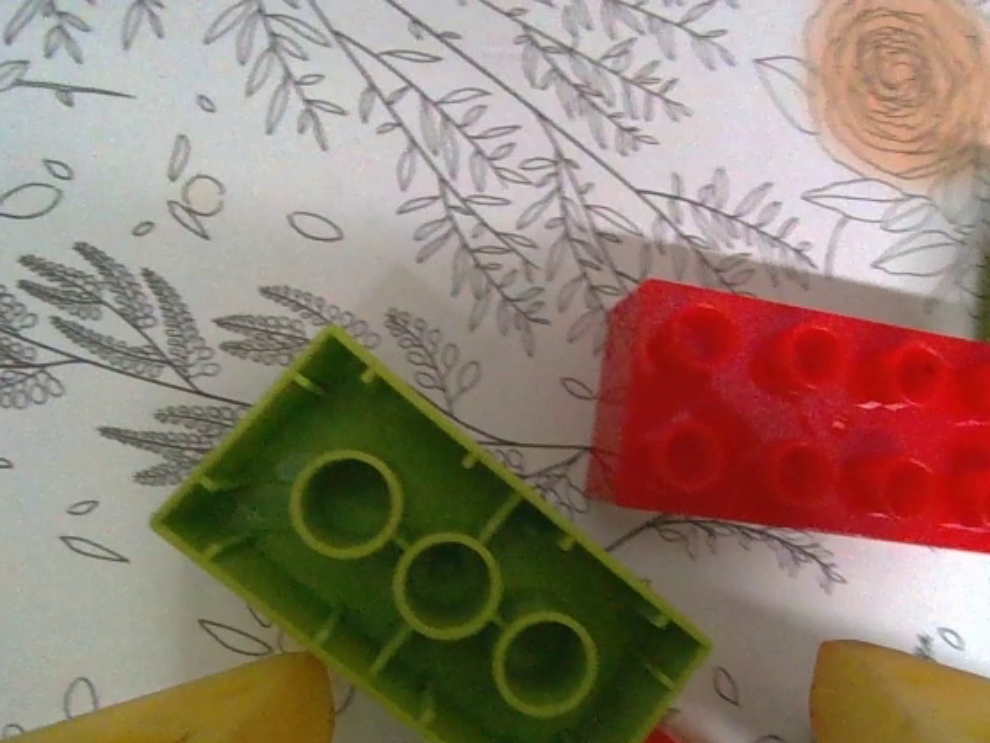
Prompt: How would you describe where the upside-down green lego seen at (430, 578) is, relative to the fingers, on all three gripper axes? (in centimeters)
Response: left by 1.9 centimeters, up by 1.2 centimeters and forward by 0.7 centimeters

